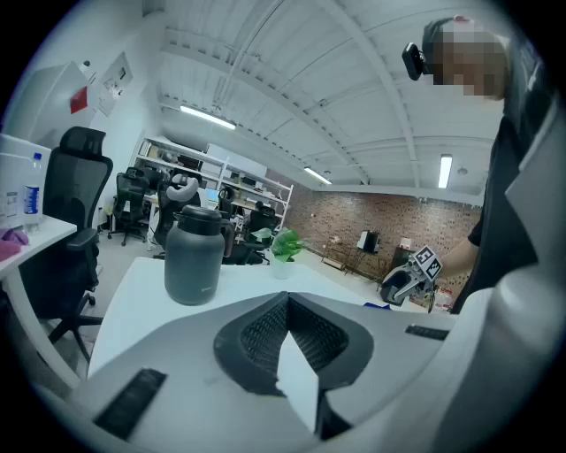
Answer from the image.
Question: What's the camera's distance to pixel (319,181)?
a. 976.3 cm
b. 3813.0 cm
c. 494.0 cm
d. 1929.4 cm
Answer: c

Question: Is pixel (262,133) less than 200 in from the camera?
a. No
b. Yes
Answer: b

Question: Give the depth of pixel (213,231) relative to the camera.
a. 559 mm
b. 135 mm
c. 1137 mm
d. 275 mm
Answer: d

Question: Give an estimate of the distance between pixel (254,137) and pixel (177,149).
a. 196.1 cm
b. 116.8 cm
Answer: a

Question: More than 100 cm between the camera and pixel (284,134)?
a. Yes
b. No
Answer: a

